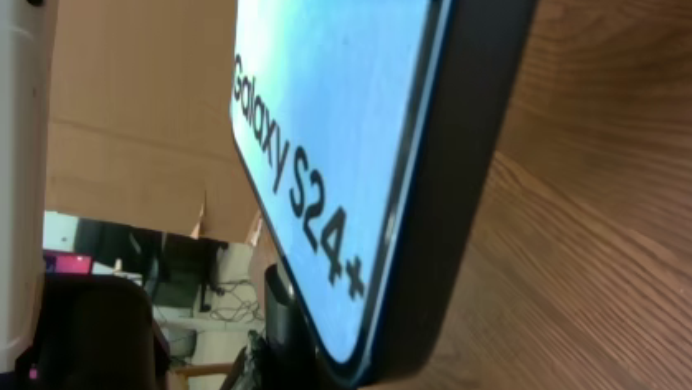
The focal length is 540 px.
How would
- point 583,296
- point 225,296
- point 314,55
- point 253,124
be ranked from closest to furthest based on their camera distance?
point 314,55
point 253,124
point 583,296
point 225,296

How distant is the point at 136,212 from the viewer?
0.937 meters

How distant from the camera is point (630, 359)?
0.330 m

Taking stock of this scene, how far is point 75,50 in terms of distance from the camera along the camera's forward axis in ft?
2.734

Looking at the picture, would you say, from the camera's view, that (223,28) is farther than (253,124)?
Yes

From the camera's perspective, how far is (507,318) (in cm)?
41.6

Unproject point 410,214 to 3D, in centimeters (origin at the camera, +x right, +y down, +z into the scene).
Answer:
(0.5, 0.1, 4.3)

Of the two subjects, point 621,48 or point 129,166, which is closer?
point 621,48

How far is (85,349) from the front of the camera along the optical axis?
26.1cm

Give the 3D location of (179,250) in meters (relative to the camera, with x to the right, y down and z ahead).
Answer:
(-1.106, 0.365, 3.481)

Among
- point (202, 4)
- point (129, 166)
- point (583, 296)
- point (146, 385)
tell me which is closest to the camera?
point (146, 385)

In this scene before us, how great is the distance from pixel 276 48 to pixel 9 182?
6.92 inches

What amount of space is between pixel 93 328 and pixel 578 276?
302mm

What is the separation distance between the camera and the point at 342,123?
54 mm

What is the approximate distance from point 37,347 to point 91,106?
70.6cm

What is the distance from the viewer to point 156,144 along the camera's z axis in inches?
35.70

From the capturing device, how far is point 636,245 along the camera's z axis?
0.339 m

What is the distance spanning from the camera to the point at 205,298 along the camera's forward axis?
3623mm

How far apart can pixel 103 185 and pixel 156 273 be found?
2.766 meters

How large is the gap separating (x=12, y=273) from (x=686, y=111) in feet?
1.208

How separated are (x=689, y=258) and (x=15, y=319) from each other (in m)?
0.348

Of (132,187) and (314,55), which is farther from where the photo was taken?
(132,187)

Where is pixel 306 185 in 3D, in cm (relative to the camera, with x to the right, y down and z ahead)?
(-0.5, -0.1, 6.4)
